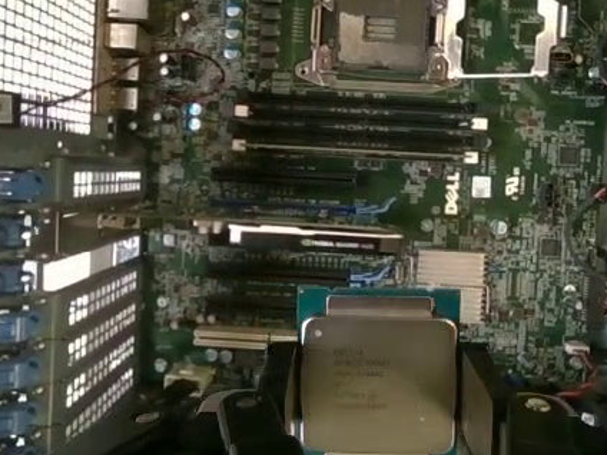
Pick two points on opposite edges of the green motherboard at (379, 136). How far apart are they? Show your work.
Real size ≈ 29.1 cm
Edge pixels: (140, 130), (601, 143)
Size in pixels = √((601 − 140)² + (143 − 130)²) = 461 px
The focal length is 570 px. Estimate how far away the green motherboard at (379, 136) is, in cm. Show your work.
Depth = focal length × real size / size in pixels = 570 × 29.1 / 461 = 36.0 cm
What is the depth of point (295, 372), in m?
0.153
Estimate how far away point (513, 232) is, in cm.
35.8
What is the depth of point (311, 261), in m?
0.360
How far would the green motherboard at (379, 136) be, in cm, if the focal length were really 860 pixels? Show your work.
Depth = focal length × real size / size in pixels = 860 × 29.1 / 461 = 54.3 cm
